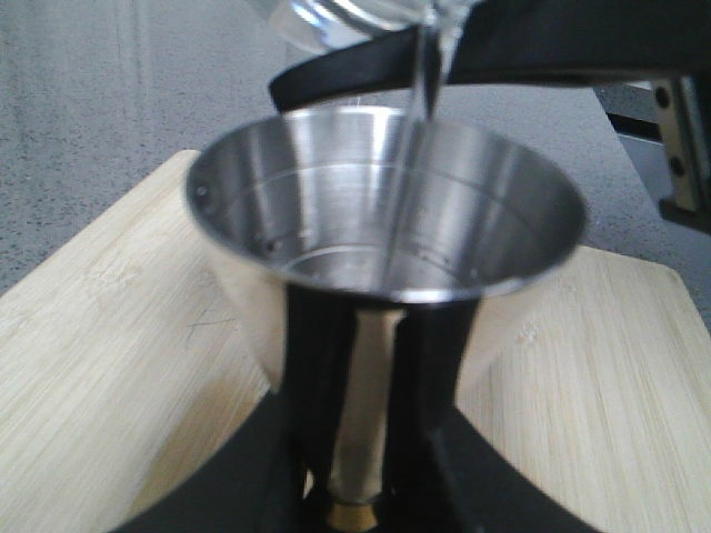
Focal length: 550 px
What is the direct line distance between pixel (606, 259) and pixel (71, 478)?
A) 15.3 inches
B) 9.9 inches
B
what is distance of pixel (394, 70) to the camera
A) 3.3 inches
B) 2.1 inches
A
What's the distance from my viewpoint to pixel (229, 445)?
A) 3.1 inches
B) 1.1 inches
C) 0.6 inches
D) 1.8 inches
A
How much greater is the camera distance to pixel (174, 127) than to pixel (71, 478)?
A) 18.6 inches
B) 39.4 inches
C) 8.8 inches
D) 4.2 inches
C
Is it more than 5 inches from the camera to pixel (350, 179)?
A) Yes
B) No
B
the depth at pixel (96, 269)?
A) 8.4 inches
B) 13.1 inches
A
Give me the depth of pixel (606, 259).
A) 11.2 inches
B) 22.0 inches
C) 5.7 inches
A
